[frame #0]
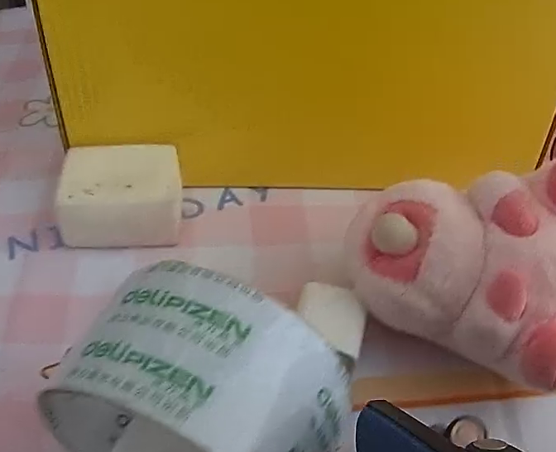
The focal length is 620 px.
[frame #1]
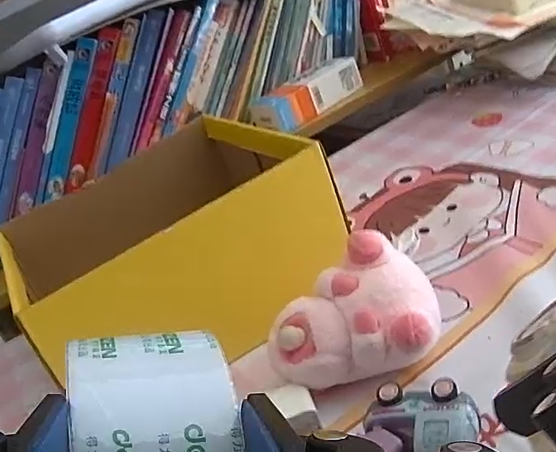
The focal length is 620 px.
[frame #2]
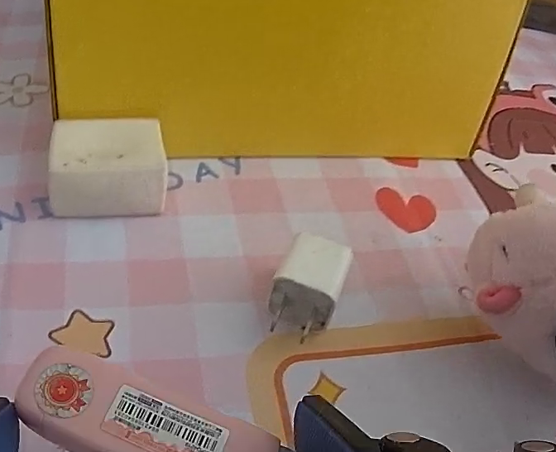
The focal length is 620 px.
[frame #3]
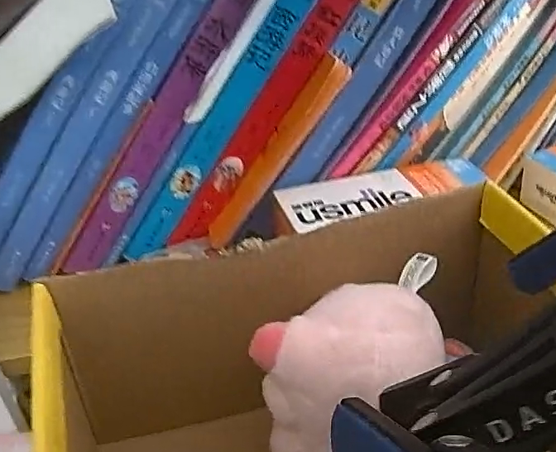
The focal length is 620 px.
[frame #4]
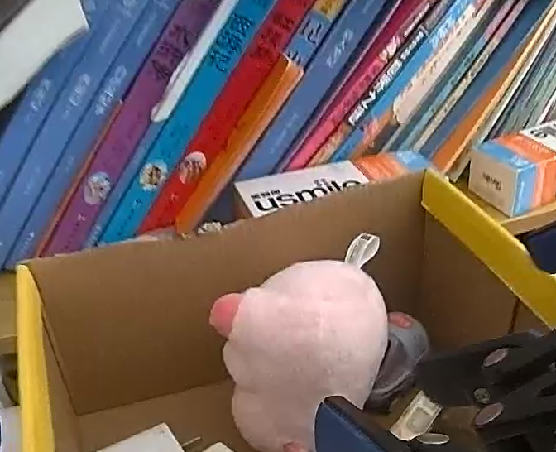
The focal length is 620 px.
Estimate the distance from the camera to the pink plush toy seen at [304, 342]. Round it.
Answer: About 0.27 metres
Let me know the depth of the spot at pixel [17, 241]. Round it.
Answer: About 0.40 metres
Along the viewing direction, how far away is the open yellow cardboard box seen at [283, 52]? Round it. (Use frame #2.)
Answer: About 0.28 metres
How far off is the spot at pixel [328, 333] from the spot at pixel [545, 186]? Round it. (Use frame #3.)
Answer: About 0.25 metres
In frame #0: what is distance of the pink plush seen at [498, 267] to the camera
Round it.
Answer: About 0.20 metres
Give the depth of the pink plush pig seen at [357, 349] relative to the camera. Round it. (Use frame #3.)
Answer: About 0.24 metres
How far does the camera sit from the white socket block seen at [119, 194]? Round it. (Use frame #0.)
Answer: About 0.26 metres
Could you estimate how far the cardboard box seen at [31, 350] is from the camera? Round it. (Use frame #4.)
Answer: About 0.24 metres
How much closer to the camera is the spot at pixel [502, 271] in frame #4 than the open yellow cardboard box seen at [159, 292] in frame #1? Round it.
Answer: 0.10 metres
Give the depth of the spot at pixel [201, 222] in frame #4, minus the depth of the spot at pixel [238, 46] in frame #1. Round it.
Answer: -0.30 metres
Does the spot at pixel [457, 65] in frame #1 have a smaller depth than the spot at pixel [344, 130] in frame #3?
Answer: No
